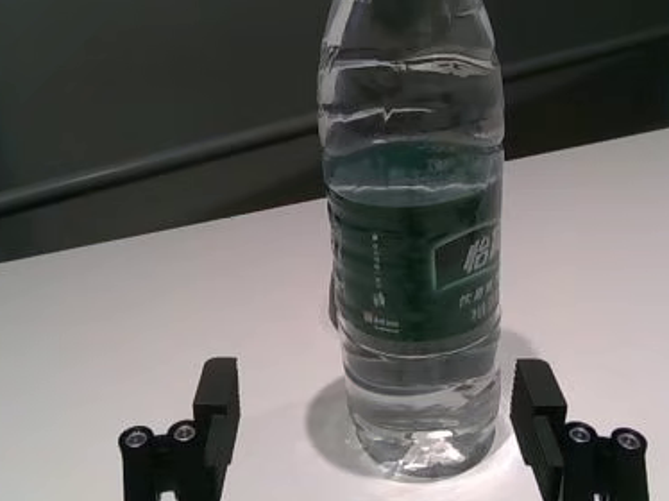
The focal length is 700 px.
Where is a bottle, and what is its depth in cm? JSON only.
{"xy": [410, 99], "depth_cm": 21.5}
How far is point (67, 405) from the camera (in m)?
0.327
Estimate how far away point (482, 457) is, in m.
0.277
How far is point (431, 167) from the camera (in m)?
0.221
